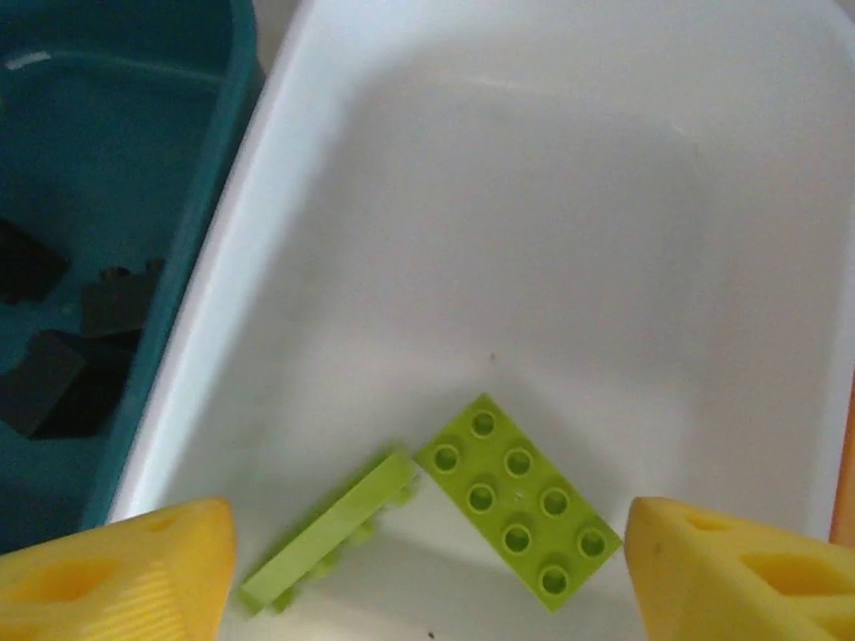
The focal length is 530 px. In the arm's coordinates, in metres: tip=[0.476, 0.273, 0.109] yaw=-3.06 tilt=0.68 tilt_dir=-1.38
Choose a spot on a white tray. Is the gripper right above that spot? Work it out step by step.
White tray: at (535, 227)
Going straight down, the gripper lands at: (449, 490)
Gap right in the picture ≈ 0.033 m
Gap up in the picture ≈ 0.095 m
Picture right, in the arm's axes = (cos(yaw), sin(yaw)) = (cos(-3.06), sin(-3.06)) = (-0.997, -0.082)
Picture up, in the arm's axes = (-sin(yaw), cos(yaw)) = (0.082, -0.997)
Move = gap right · picture right + gap up · picture up = 0.033 · (-0.997, -0.082) + 0.095 · (0.082, -0.997) = (-0.025, -0.097) m
New position = tip + move = (0.476, 0.273) + (-0.025, -0.097) = (0.451, 0.176) m
Distance to move = √((-0.025)² + (-0.097)²) = 0.100 m
Lined up (within 0.02 m)? 0.100 ≥ 0.02, so no
